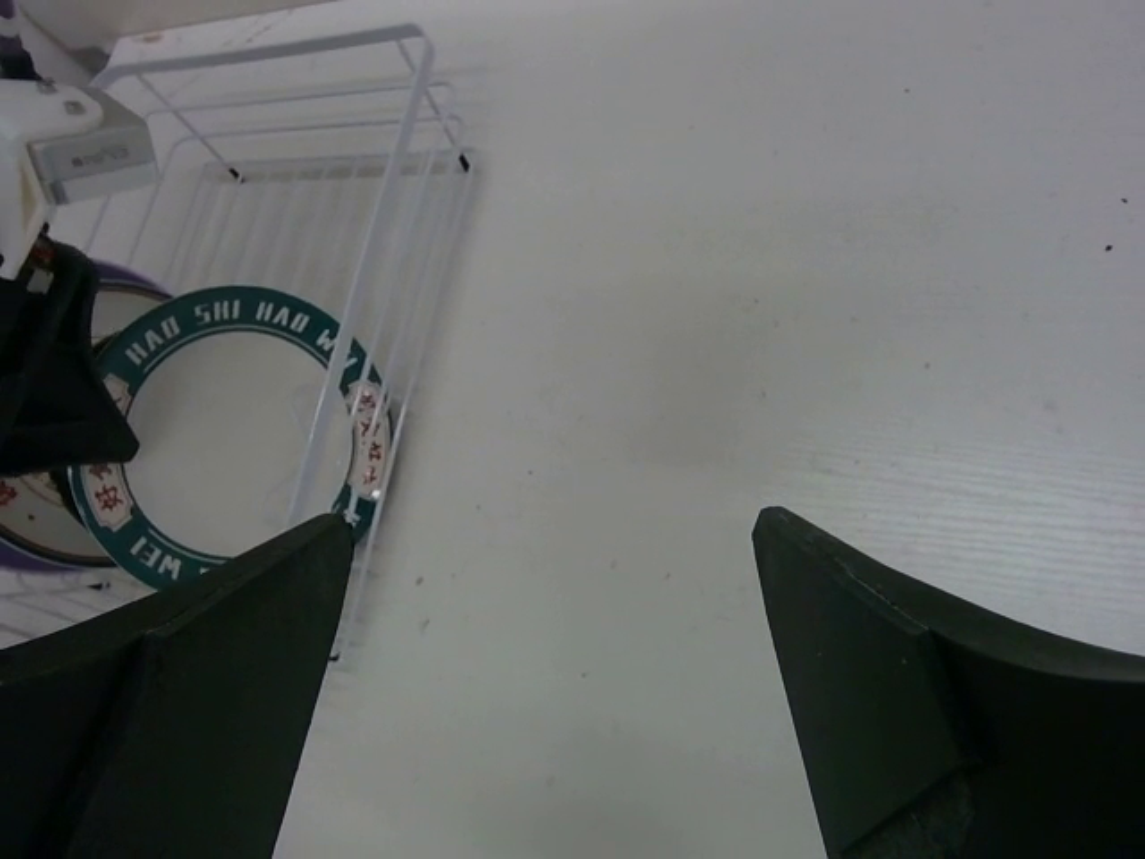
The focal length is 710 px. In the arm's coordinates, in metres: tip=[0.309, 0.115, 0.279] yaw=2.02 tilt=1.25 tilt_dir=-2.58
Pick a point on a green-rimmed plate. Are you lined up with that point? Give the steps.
Green-rimmed plate: at (217, 376)
Where the gripper would land if it went straight down: (733, 626)
Gap right in the image ≈ -0.259 m
Gap up in the image ≈ 0.138 m
Image right, in the arm's axes = (cos(yaw), sin(yaw)) = (cos(2.02), sin(2.02)) = (-0.434, 0.901)
Image up, in the arm's axes = (-sin(yaw), cos(yaw)) = (-0.901, -0.434)
Move = gap right × image right + gap up × image up = -0.259 × (-0.434, 0.901) + 0.138 × (-0.901, -0.434) = (-0.012, -0.293) m
New position = tip + move = (0.309, 0.115) + (-0.012, -0.293) = (0.297, -0.178) m
Distance to move = √((-0.012)² + (-0.293)²) = 0.293 m
Lined up (within 0.02 m)? 0.293 ≥ 0.02, so no
